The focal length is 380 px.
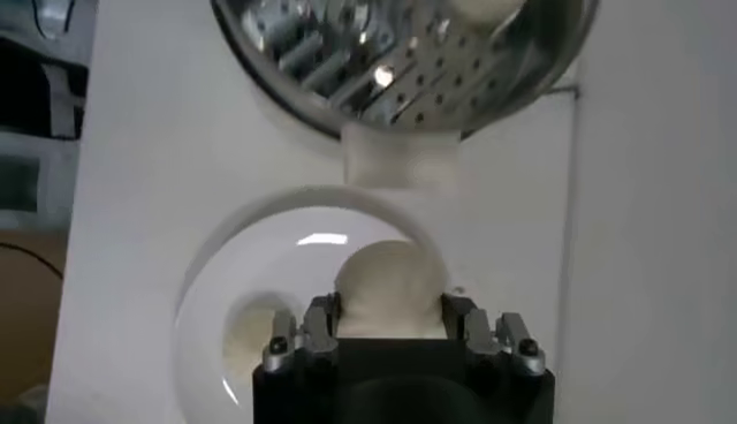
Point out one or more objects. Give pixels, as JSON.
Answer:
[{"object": "steamer", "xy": [403, 58]}]

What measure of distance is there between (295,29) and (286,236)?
0.687ft

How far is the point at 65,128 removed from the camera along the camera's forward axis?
0.824m

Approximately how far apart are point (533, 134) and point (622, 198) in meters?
0.127

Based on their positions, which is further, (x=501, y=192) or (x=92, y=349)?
(x=501, y=192)

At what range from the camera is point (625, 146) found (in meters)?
0.425

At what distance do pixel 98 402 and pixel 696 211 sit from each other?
0.617 m

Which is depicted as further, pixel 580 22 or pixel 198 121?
pixel 198 121

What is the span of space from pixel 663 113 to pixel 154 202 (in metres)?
0.537

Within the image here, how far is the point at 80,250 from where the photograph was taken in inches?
15.36

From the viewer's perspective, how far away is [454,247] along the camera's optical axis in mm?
474

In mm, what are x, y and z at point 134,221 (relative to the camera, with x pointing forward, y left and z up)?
(401, 253, -6)

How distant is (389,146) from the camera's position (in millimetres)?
258

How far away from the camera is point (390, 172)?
26.4 centimetres

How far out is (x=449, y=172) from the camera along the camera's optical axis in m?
0.271

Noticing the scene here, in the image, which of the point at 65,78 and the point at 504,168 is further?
the point at 65,78

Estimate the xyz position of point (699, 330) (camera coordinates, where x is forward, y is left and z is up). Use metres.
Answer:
(0.347, -0.299, -0.104)

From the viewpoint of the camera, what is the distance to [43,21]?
0.831 metres
